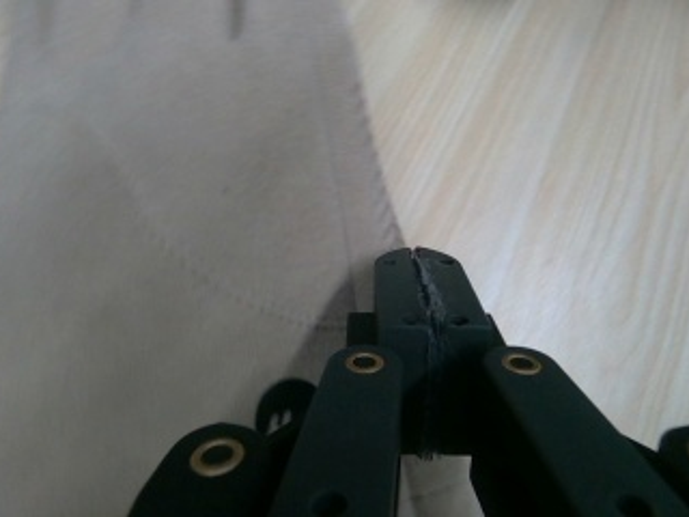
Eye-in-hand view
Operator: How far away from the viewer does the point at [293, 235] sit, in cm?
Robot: 13.0 centimeters, roughly.
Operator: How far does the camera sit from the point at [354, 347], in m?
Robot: Around 0.077 meters.
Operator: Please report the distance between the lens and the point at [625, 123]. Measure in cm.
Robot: Estimated at 16.3 centimeters.
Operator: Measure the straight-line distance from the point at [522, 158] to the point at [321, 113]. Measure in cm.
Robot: 6.7 centimeters
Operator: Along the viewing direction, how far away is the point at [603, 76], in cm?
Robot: Depth: 17.0 centimeters.
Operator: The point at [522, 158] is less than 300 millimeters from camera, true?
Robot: Yes.
